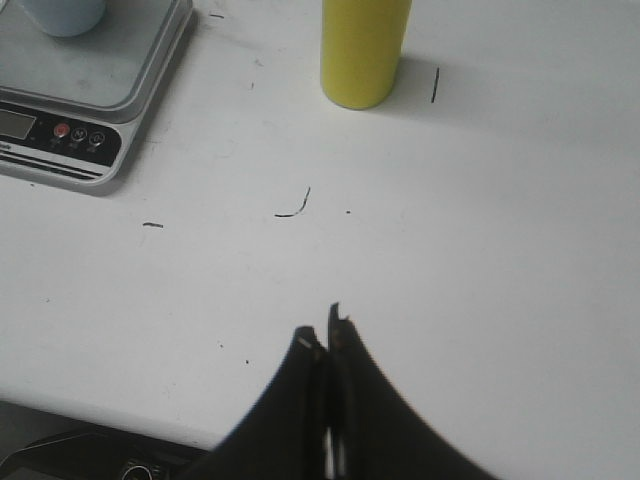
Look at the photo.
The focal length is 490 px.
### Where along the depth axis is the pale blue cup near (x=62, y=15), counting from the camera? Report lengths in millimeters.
368 mm

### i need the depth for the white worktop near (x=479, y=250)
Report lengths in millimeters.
365 mm

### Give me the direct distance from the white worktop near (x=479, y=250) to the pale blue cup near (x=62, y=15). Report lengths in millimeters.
354 mm

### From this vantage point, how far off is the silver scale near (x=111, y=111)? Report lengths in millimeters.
371 mm

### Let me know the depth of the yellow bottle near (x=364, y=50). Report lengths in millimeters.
344 mm

